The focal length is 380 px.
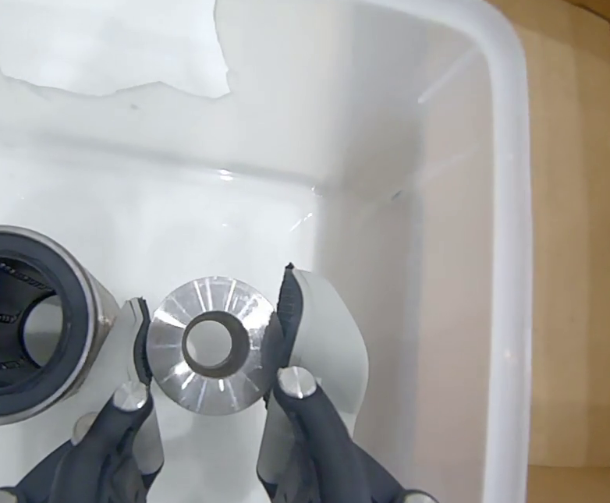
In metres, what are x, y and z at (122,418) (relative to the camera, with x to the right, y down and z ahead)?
(-0.040, 0.037, 0.073)

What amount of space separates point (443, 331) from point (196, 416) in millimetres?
109

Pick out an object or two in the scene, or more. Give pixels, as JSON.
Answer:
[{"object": "small silver ring", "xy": [208, 367]}]

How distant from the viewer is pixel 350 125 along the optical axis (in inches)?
6.15

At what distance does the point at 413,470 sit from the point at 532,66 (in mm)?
265

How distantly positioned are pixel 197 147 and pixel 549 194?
0.21 m

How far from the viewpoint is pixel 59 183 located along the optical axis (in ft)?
0.52

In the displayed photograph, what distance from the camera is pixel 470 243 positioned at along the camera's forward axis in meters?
0.11

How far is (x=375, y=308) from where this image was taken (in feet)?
0.48

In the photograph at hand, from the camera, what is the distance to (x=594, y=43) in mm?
300

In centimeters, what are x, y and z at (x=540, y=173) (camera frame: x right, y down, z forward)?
(13.6, -4.5, 25.1)

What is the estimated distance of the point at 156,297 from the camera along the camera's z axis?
0.526ft

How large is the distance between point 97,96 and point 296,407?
0.14 m

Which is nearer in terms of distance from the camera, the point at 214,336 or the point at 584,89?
the point at 214,336

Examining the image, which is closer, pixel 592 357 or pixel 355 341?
pixel 355 341

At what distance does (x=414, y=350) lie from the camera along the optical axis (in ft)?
0.39

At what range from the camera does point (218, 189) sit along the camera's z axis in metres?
0.18

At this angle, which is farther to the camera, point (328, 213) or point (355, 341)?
point (328, 213)
